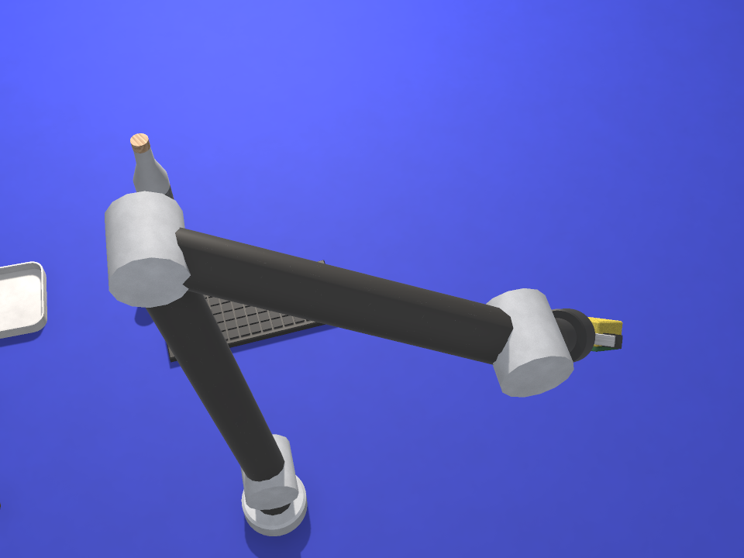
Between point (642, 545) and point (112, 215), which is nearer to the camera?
point (112, 215)

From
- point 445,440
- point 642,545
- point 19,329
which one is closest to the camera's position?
point 642,545

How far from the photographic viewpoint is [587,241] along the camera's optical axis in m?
1.660

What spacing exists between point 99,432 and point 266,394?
27.0 cm

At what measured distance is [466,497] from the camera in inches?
53.58

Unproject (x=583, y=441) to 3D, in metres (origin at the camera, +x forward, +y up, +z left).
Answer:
(1.417, -0.258, -0.337)

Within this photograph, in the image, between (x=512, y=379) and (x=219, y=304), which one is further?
(x=219, y=304)

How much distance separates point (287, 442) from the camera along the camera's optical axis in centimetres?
127.0

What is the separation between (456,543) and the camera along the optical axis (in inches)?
51.91

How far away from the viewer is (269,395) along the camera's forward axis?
1465 millimetres

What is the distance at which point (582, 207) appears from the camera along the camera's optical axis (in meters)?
1.710

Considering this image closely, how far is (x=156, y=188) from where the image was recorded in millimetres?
1551

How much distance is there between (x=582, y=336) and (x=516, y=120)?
0.939m

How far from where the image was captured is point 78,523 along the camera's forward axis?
4.383ft

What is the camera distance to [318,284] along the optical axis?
2.692 ft

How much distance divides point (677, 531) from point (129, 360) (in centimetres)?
91.3

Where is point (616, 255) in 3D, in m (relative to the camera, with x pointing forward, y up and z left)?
(1.640, 0.043, -0.449)

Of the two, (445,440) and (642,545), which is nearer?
(642,545)

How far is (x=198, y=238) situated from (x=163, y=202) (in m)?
0.048

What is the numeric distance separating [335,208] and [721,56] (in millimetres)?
954

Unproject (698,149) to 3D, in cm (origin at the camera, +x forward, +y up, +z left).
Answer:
(180.1, 26.0, -65.9)

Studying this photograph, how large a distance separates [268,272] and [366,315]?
9.8cm

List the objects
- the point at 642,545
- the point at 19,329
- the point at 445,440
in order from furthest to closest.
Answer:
1. the point at 19,329
2. the point at 445,440
3. the point at 642,545
